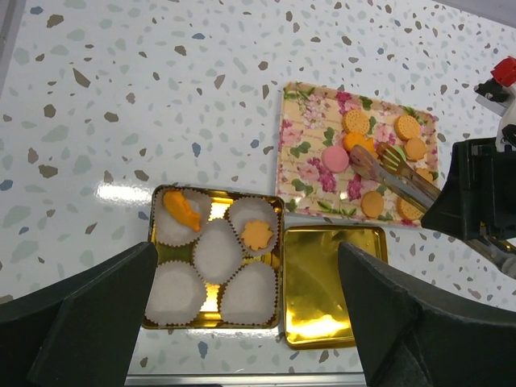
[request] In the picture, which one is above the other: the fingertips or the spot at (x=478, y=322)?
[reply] The fingertips.
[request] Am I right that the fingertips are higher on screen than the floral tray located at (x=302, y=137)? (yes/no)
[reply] No.
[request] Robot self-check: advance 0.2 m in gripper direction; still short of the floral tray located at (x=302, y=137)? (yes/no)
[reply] Yes.
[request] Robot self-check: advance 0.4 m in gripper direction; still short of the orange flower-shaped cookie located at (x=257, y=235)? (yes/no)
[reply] No.
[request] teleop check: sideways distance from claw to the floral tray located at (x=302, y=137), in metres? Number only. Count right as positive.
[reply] 0.073
